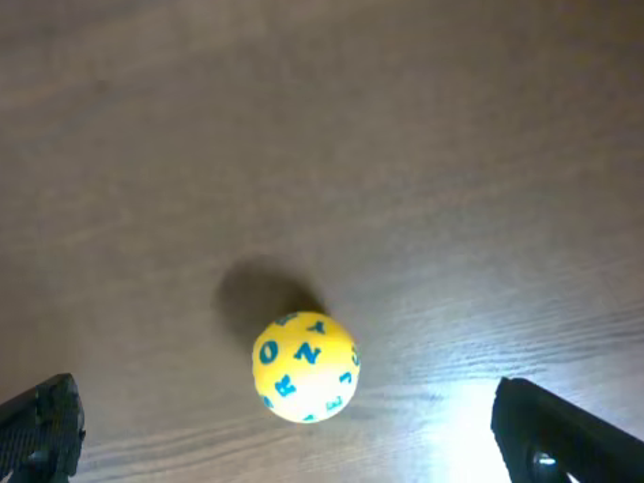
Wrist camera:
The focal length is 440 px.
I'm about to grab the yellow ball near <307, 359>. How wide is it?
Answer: 6.1 cm
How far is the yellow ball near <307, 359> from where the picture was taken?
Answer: 24.5 cm
